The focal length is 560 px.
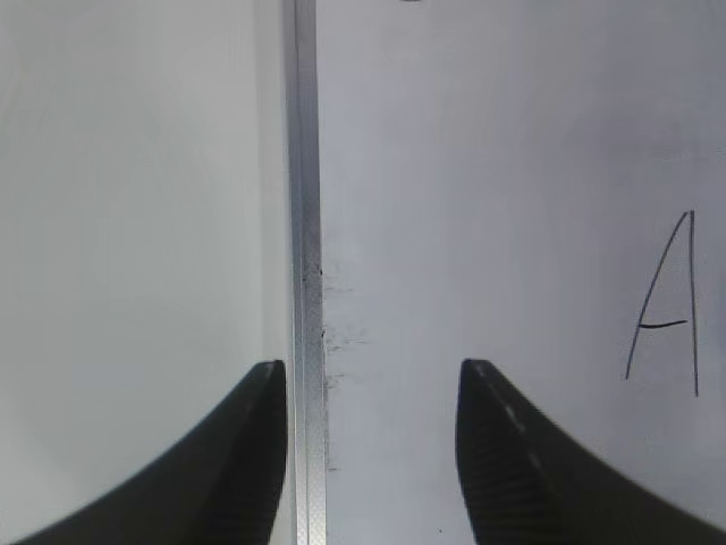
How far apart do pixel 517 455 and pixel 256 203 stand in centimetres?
28.0

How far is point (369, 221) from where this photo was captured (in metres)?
0.350

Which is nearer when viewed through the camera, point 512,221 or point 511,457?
point 511,457

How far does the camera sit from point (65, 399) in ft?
1.081

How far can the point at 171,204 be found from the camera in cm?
33.4

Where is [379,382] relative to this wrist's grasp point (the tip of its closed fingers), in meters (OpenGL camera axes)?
(0.008, -0.047, -0.237)

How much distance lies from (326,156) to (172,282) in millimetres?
120

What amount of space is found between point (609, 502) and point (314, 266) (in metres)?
0.285

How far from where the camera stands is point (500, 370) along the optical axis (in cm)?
37.1

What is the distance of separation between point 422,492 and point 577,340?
144mm

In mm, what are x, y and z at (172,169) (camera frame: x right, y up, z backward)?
(-113, 50, -332)

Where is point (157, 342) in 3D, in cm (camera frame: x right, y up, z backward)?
(-12.4, -5.3, -33.7)

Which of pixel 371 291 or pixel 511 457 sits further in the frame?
pixel 371 291

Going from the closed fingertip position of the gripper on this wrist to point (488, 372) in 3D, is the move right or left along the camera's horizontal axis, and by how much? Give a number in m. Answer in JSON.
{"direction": "right", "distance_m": 0.022}

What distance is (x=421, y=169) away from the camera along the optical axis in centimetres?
35.4

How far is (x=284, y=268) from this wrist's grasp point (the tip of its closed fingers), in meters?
0.233

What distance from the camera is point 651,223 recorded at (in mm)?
383

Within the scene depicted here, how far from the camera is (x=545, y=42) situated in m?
0.362

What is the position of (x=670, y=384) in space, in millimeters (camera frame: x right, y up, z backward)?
(214, -91, -393)

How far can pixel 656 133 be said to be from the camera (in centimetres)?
37.9

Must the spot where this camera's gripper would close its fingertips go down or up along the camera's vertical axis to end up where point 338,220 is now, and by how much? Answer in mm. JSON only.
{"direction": "up", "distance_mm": 56}

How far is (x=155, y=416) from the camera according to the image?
339 mm

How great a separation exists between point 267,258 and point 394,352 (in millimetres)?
101

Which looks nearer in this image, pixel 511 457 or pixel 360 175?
pixel 511 457

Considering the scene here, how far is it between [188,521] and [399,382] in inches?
11.93
